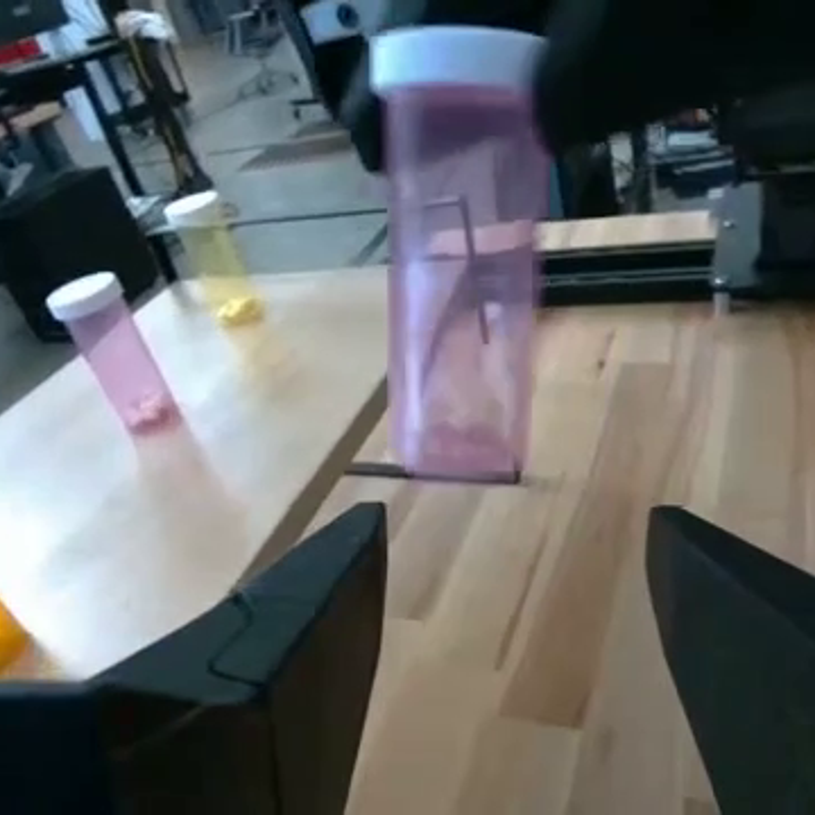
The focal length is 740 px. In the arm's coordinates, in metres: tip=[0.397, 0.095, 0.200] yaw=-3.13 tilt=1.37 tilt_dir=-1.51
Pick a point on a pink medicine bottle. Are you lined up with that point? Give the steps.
Pink medicine bottle: pixel (460, 281)
Spot straight below the gripper: below the picture
Gap right in the picture ≈ -0.005 m
Gap up in the picture ≈ 0.032 m
Picture right, in the arm's axes = (cos(yaw), sin(yaw)) = (cos(-3.13), sin(-3.13)) = (-1.000, -0.012)
Picture up, in the arm's axes = (-sin(yaw), cos(yaw)) = (0.012, -1.000)
Move = gap right × picture right + gap up × picture up = -0.005 × (-1.000, -0.012) + 0.032 × (0.012, -1.000) = (0.005, -0.032) m
Target = tip + move = (0.397, 0.095) + (0.005, -0.032) = (0.402, 0.063) m
Distance to move = √(0.005² + (-0.032)²) = 0.032 m
Lined up (within 0.02 m)? 0.032 ≥ 0.02, so no
